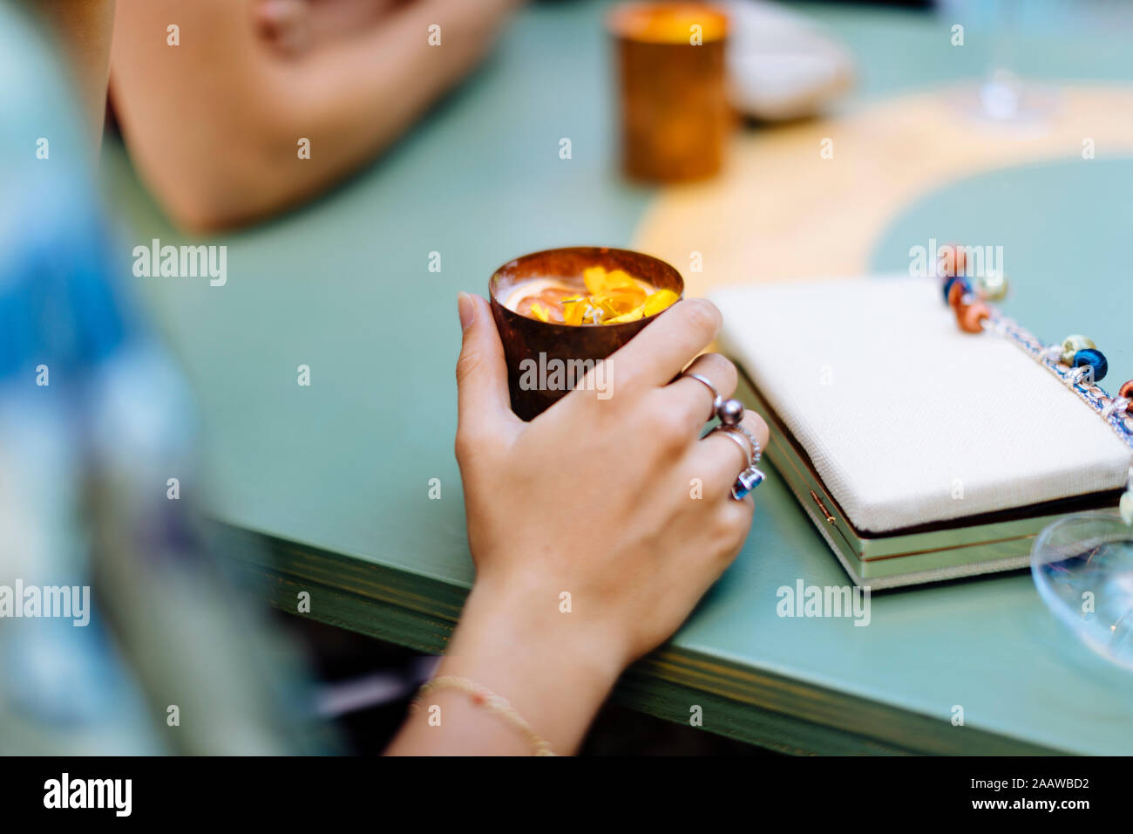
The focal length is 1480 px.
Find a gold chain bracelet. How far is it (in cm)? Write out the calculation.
Location: (487, 705)
Opposite edges: (431, 680), (555, 754)
Apparent size = sqrt((555 - 431)^2 + (754 - 680)^2) = 144 px
Real size: about 4.6 cm
Depth = focal length * real size / apparent size = 1480 * 4.6 / 144 = 47.3 cm
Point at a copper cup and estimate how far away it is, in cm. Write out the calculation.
Location: (563, 337)
Opposite edges: (509, 371), (641, 253)
Apparent size = sqrt((641 - 509)^2 + (371 - 253)^2) = 177 px
Real size: about 6.4 cm
Depth = focal length * real size / apparent size = 1480 * 6.4 / 177 = 53.5 cm
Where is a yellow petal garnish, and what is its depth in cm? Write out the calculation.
Location: (603, 300)
Opposite edges: (531, 306), (676, 294)
Apparent size = sqrt((676 - 531)^2 + (306 - 294)^2) = 145 px
Real size: about 5.4 cm
Depth = focal length * real size / apparent size = 1480 * 5.4 / 145 = 55.1 cm
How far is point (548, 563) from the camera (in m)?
0.49
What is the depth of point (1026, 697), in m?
0.48
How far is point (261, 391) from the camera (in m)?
0.66
